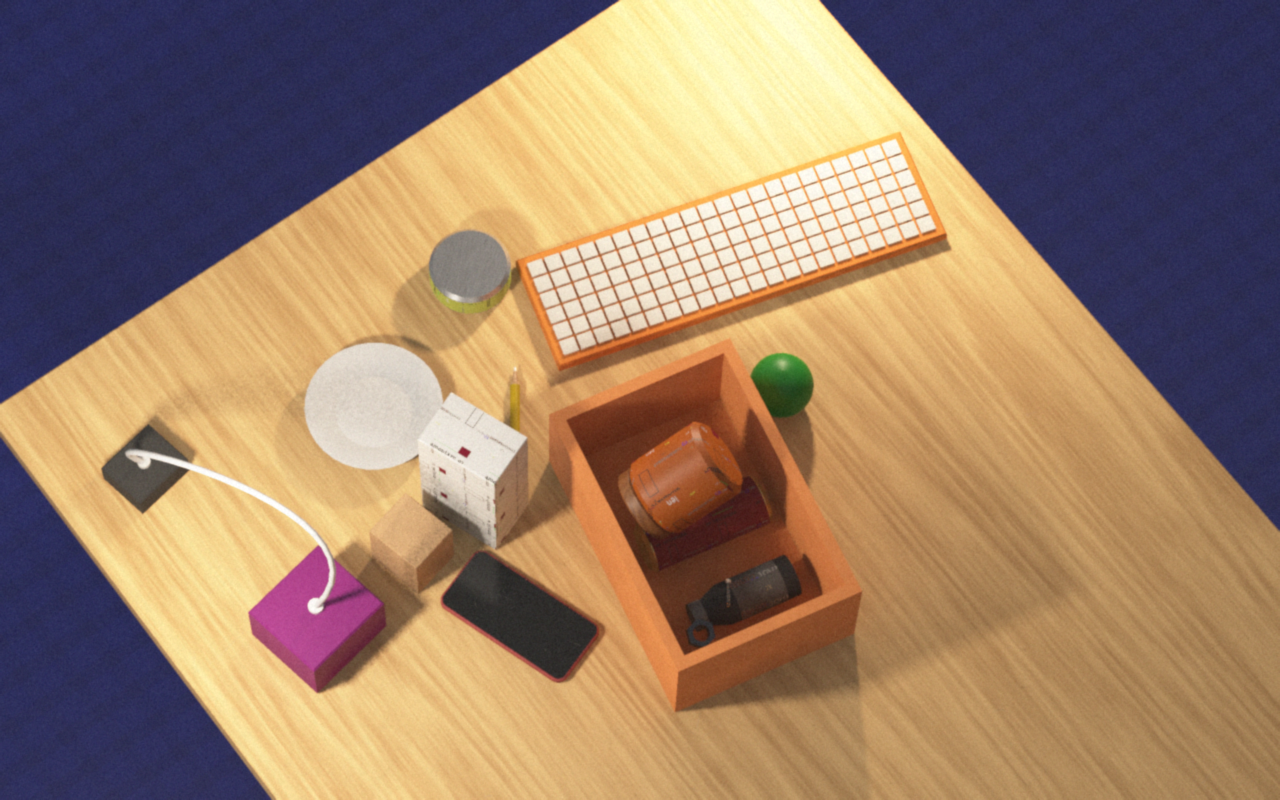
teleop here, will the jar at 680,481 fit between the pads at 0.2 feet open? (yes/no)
no
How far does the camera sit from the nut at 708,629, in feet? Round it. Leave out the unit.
14
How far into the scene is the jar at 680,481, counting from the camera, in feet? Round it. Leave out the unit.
14
